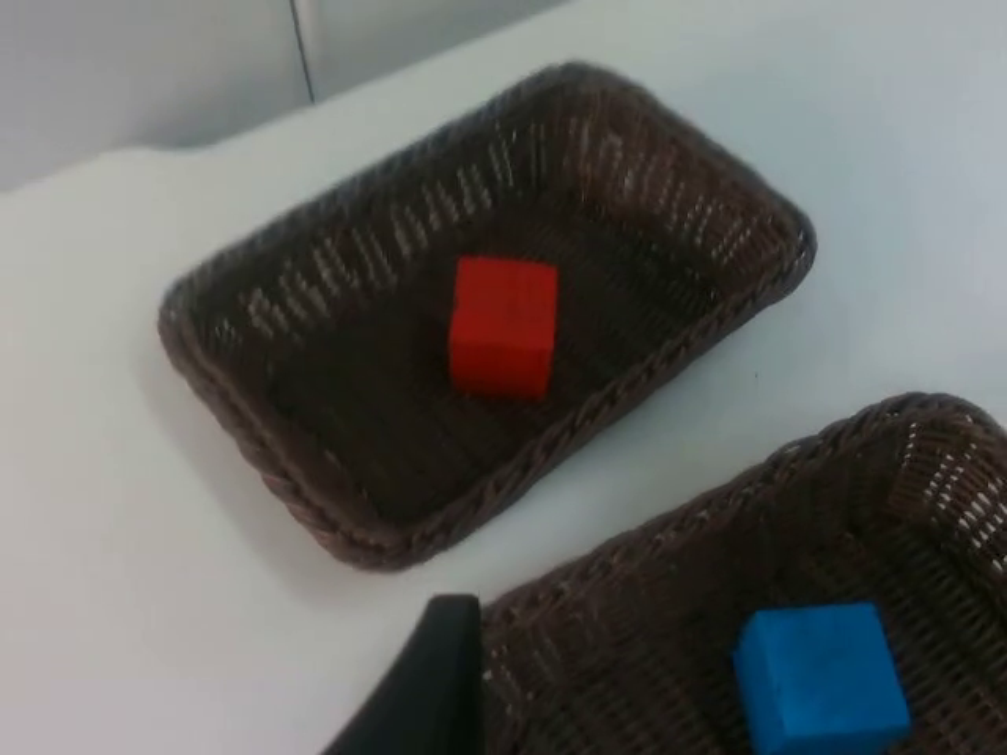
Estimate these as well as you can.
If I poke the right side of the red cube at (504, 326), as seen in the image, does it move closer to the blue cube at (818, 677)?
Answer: No.
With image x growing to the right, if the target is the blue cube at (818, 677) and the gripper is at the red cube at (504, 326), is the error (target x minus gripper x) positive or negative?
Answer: Positive.
